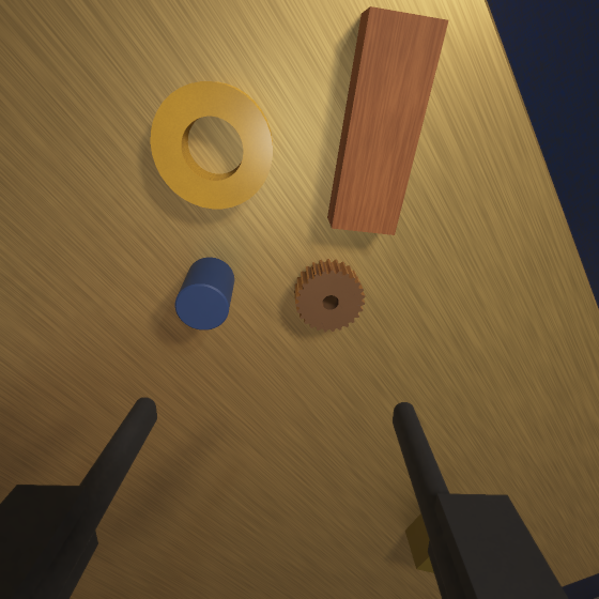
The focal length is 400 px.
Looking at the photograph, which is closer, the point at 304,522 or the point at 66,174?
the point at 66,174

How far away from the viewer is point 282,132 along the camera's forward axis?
0.226 m

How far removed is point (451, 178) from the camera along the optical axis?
0.799 feet

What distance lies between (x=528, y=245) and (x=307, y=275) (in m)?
0.150

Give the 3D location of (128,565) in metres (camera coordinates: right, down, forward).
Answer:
(-0.175, 0.272, 0.412)

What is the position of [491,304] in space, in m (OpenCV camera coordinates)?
(0.137, 0.003, 0.288)

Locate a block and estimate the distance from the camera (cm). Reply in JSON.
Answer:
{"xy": [383, 118], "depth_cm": 20.6}

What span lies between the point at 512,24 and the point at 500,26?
0.094ft

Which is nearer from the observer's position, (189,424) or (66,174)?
(66,174)

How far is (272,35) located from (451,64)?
9.6 cm

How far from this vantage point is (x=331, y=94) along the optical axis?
21.8cm

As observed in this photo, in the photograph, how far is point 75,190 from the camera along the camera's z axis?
0.769 feet

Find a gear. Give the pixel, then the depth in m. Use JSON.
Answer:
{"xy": [324, 285], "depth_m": 0.251}

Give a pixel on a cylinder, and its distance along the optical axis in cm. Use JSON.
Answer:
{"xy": [205, 294], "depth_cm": 22.6}

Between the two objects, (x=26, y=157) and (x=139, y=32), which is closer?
(x=139, y=32)

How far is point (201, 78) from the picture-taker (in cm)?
21.1

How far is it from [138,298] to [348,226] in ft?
0.482

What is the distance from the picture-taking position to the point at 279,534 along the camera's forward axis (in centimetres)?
40.2

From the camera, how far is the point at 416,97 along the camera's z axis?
0.202m

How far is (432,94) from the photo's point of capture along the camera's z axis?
22.1cm
